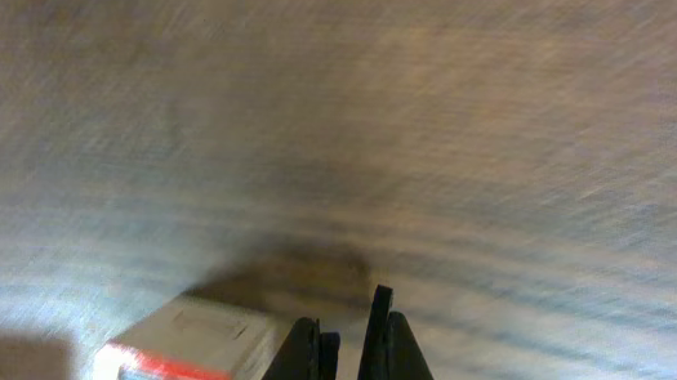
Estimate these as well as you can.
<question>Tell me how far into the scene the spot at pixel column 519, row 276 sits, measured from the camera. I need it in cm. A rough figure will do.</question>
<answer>I'd say 10 cm.</answer>
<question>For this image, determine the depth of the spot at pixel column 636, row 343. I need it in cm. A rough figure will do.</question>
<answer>About 10 cm from the camera.</answer>
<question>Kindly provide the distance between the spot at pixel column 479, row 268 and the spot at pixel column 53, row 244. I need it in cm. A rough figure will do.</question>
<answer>I'd say 12 cm.</answer>
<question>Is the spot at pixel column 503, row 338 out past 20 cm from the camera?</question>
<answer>no</answer>
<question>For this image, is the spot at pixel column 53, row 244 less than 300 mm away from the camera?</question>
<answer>yes</answer>
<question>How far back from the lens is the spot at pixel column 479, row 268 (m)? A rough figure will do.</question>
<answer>Somewhere near 0.10 m.</answer>
